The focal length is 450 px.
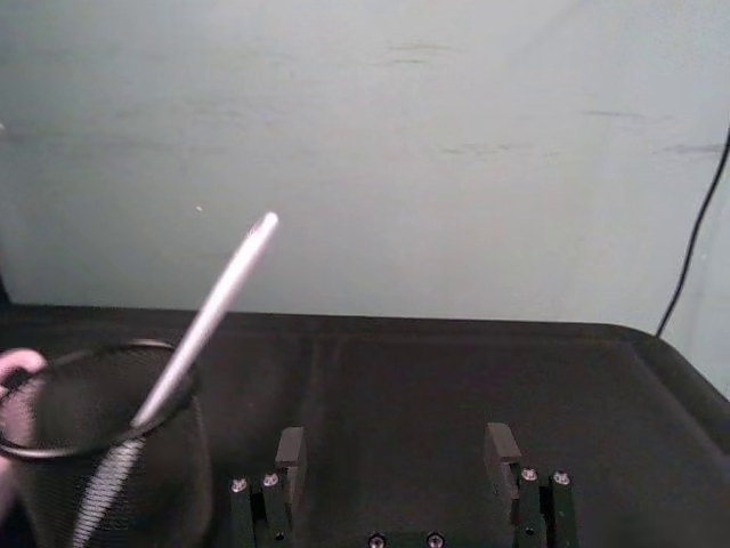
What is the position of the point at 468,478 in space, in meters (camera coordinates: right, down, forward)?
(0.071, 0.139, 0.304)

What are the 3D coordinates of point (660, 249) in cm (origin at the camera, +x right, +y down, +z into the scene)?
(50.0, -4.2, 75.0)

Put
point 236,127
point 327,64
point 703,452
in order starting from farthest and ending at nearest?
point 236,127, point 327,64, point 703,452

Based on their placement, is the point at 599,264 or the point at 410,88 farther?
the point at 599,264

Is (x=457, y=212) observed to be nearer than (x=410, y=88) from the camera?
No

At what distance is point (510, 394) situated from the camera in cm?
38.1

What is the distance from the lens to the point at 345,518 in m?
0.274

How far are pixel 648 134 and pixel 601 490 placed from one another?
1.950 feet

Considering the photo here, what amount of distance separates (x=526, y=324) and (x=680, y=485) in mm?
197

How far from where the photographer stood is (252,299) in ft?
2.764

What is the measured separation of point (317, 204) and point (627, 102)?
50.4cm

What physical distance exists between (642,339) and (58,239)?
3.064 feet

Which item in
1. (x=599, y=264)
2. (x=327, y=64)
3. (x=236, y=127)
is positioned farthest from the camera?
(x=599, y=264)

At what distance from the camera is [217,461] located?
0.311 meters

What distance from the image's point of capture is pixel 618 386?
0.392 meters

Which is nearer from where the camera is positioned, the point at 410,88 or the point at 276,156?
the point at 410,88

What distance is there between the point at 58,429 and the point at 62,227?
0.720 meters

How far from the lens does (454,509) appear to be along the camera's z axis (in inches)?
11.14

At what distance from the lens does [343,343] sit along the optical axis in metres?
0.440

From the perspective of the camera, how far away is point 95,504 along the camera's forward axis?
0.613ft

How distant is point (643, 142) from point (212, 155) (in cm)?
68.5

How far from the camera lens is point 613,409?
36.8 cm

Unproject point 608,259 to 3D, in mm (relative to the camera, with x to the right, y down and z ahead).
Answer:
(418, -26, 764)
